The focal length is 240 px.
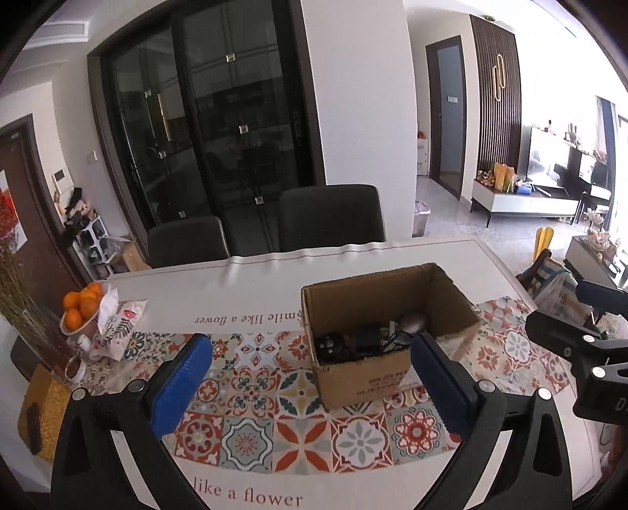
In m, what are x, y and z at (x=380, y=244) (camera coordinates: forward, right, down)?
(0.705, 0.208, -0.066)

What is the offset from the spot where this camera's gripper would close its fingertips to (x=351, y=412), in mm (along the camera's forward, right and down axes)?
(211, 65, 205)

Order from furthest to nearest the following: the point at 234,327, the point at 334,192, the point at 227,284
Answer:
the point at 334,192
the point at 227,284
the point at 234,327

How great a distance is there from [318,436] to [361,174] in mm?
1410

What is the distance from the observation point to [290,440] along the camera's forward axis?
0.313 meters

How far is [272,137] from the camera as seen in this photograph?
1360mm

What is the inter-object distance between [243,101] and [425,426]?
1684mm

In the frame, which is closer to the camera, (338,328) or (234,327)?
(338,328)

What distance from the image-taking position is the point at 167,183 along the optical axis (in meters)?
1.542

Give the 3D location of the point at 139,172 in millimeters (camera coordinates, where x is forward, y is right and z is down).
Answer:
(1444, -1362, -747)

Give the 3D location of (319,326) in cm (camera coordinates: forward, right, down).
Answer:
(42.8, 1.5, 10.7)

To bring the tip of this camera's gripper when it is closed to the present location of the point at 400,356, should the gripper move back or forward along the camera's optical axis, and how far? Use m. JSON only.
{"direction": "forward", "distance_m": 0.131}

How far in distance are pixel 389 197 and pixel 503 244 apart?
137.9 cm

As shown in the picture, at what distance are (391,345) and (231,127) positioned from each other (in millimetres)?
1517

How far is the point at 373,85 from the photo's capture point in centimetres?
105.6

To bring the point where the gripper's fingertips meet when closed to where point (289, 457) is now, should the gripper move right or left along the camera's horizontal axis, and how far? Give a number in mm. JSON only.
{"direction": "left", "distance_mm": 34}

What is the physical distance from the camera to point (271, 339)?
19.14 inches

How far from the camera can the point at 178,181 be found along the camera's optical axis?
60.33 inches

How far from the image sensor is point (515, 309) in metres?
0.427

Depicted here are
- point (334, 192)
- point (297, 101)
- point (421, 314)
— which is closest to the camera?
point (421, 314)

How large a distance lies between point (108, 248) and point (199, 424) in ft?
6.294

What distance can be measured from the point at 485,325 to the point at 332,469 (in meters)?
0.422

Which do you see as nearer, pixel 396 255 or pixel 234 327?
pixel 234 327

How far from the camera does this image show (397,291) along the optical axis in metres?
0.400

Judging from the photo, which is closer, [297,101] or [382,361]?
[382,361]

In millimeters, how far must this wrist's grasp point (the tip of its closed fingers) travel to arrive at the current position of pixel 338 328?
322

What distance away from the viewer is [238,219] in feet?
5.596
